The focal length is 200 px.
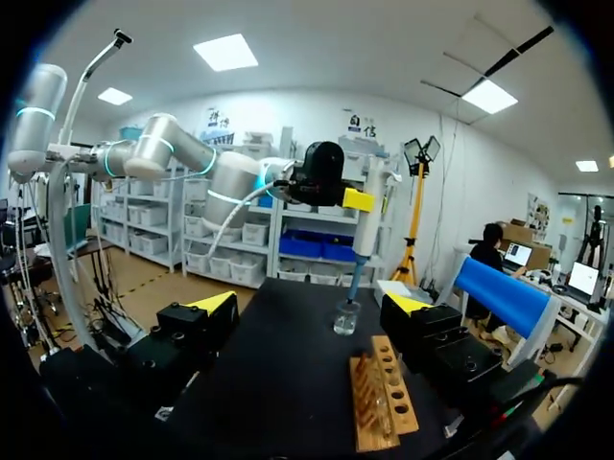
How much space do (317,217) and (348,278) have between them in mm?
792

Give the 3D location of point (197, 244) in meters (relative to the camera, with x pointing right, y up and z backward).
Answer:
(-1.515, -0.284, -2.387)

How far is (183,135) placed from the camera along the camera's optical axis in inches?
18.44

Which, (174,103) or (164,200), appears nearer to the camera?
(164,200)

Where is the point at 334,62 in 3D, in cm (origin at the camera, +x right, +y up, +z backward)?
(25.4, 175.5, -168.7)

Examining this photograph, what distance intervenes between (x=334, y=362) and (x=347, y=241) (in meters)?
1.960

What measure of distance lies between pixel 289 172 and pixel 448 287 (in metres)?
0.437

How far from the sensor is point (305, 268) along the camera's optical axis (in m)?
2.273

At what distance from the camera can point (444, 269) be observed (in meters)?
2.391

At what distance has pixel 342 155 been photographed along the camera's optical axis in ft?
1.109

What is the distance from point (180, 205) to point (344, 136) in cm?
233.0

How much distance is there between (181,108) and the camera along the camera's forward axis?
96.26 inches

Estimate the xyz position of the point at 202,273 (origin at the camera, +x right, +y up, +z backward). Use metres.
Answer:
(-1.276, -0.591, -2.099)

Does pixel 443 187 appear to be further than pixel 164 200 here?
Yes

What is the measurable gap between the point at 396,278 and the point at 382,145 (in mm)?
1614

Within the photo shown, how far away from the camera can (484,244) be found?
126.9cm

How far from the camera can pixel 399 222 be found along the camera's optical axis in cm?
236.4

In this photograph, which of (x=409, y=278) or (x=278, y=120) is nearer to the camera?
(x=409, y=278)

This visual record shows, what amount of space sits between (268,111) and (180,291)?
245.7 cm

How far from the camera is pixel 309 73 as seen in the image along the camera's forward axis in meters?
1.957

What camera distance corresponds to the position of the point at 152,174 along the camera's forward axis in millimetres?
413

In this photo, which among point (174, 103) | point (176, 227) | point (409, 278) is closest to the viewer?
point (409, 278)

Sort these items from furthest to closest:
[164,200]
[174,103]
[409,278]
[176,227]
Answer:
1. [174,103]
2. [176,227]
3. [164,200]
4. [409,278]
